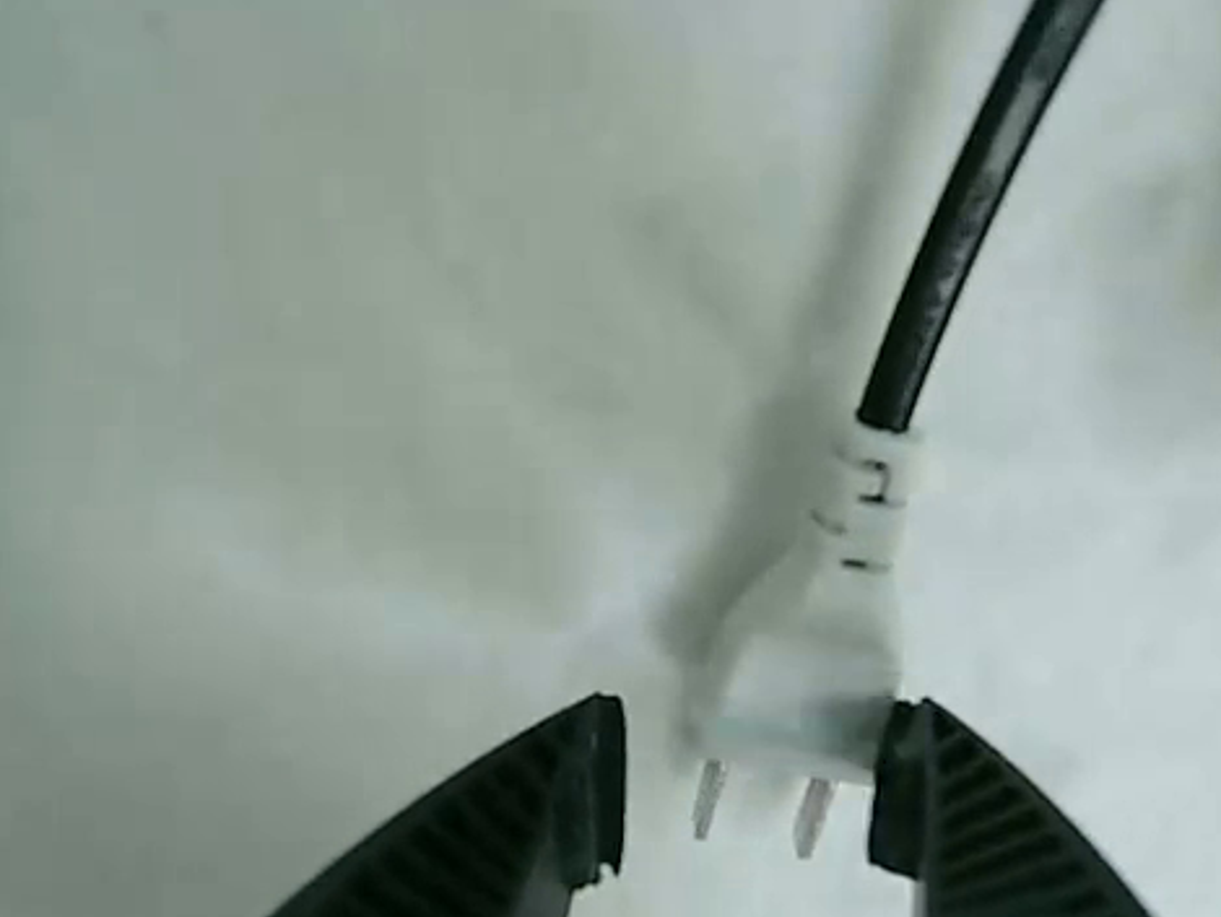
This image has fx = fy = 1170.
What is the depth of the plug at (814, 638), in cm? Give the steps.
True span: about 1.9 cm
Endpoints: (731, 613), (900, 665)
Apparent span = sqrt((900 - 731)^2 + (665 - 613)^2) = 177 px
Distance = focal length * true span / apparent span = 1170 * 1.9 / 177 = 12.6 cm
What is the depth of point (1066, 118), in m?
0.11
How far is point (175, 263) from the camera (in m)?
0.11
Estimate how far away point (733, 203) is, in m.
0.11
